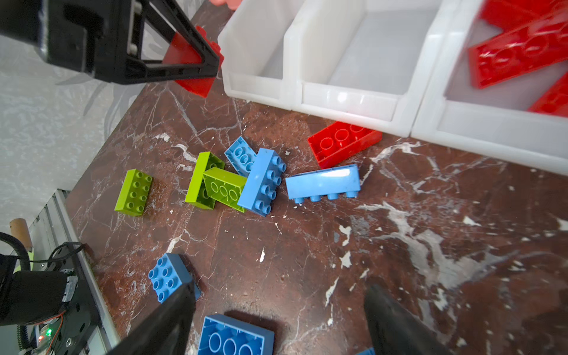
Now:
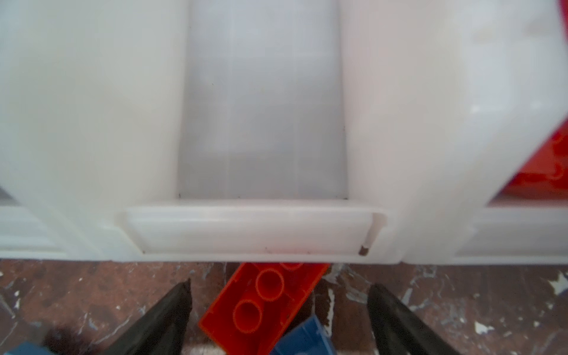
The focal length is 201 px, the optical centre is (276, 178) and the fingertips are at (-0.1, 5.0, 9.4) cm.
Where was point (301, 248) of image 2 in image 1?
[362, 114]
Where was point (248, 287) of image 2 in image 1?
[331, 133]
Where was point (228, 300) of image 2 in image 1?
[321, 135]
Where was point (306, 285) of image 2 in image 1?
[359, 137]
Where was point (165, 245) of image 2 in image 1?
[310, 101]
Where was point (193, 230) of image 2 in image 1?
[322, 94]
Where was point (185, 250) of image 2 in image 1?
[315, 105]
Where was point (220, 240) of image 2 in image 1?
[330, 102]
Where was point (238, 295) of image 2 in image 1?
[326, 135]
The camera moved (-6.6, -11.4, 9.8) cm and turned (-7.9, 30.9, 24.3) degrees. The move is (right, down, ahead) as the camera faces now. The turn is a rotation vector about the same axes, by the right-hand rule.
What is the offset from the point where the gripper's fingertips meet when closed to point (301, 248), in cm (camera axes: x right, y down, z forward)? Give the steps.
Same point in image 1: (362, 114)
Lens distortion: small
Corrected for the turn = (362, 114) rotated by (7.9, -30.9, -24.3) degrees = (213, 78)
Disparity in y = 78 − 248 = -170 px
Pixels from centre = 78 − 178 = -100 px
Depth = (focal length × move down − pixels from centre × move ahead) ÷ disparity = (201 × (-11.4) − (-100) × 9.8) ÷ (-170) = (-2291.4 − (-980)) ÷ (-170) = -1311.4 ÷ (-170) = 7.7 cm
Right of the camera ≈ 1.0 cm
Down from the camera ≈ 2.5 cm
From the fingertips = (right, down, depth) − fingertips = (1.0, 2.5, 7.7) − (-0.1, 5.0, 9.4) = (1.1, -2.5, -1.7) cm
Between the fingers? no
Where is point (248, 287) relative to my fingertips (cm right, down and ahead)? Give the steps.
Same point in image 1: (331, 133)
Lens distortion: small
Corrected for the turn = (331, 133) rotated by (7.9, -30.9, -24.3) degrees = (191, 105)
Disparity in y = 105 − 287 = -182 px
Pixels from centre = 105 − 178 = -73 px
Depth = (focal length × move down − pixels from centre × move ahead) ÷ disparity = (201 × (-11.4) − (-73) × 9.8) ÷ (-182) = (-2291.4 − (-715.4)) ÷ (-182) = -1576 ÷ (-182) = 8.7 cm
Right of the camera ≈ -1.2 cm
Down from the camera ≈ 4.4 cm
From the fingertips = (right, down, depth) − fingertips = (-1.2, 4.4, 8.7) − (-0.1, 5.0, 9.4) = (-1.1, -0.6, -0.7) cm
Between the fingers? yes
